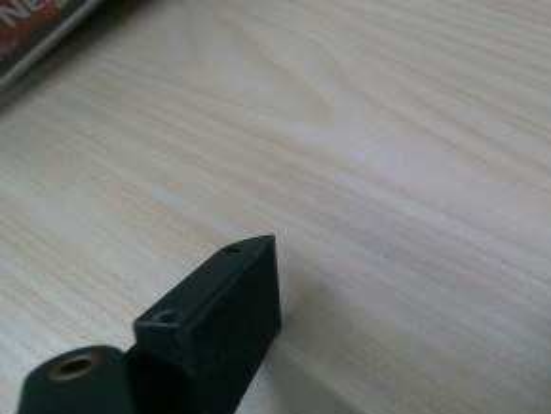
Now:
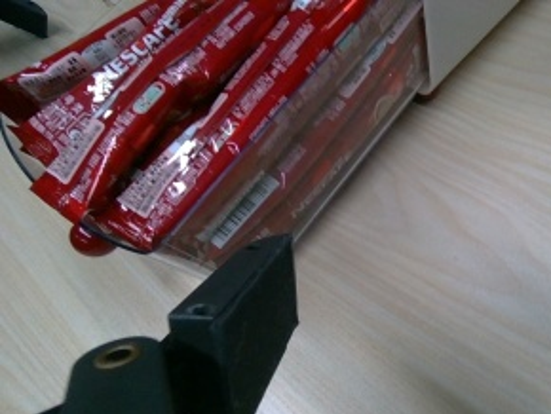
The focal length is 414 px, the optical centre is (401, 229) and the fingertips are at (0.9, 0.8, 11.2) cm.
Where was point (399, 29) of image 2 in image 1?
out of view
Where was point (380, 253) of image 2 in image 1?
[155, 87]
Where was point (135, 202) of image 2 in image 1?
out of view
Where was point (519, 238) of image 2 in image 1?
[335, 65]
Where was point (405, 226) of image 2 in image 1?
[193, 59]
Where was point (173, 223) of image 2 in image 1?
out of view
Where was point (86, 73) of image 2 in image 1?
out of view
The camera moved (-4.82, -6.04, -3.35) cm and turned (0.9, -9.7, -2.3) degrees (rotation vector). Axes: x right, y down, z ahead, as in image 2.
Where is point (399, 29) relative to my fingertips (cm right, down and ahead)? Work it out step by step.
In image 1: out of view, so can't triangulate
Depth by eye ≈ 17.0 cm
Right of the camera = (x - centre x) · depth / focal length = (399 - 401) · 17.0 / 414 = -0.1 cm
Down from the camera = (y - centre y) · depth / focal length = (29 - 229) · 17.0 / 414 = -8.2 cm
From the fingertips = (right, down, depth) - fingertips = (-0.1, -8.2, 17.0) - (0.9, 0.8, 11.2) = (-1.0, -9.0, 5.8) cm
Is that point where the fingertips would close? no
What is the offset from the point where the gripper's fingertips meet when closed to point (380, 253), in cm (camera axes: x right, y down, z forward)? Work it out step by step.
In image 1: (155, 87)
Lens distortion: small
Corrected for the turn = (155, 87) rotated by (-0.9, 9.7, 2.3) degrees = (248, 97)
Disparity in y = 97 - 253 = -156 px
Pixels from centre = 97 - 229 = -132 px
Depth = (focal length · move down - pixels from centre · move ahead) / disparity = (414 · (-6.04) - (-132) · (-3.35)) / (-156) = (-2500.56 - 442.2) / (-156) = -2942.76 / (-156) = 18.9 cm
Right of the camera = (x - centre x) · depth / focal length = (380 - 401) · 18.9 / 414 = -1.0 cm
Down from the camera = (y - centre y) · depth / focal length = (253 - 229) · 18.9 / 414 = 1.1 cm
From the fingertips = (right, down, depth) - fingertips = (-1.0, 1.1, 18.9) - (0.9, 0.8, 11.2) = (-1.9, 0.3, 7.7) cm
Is that point where the fingertips would close? no
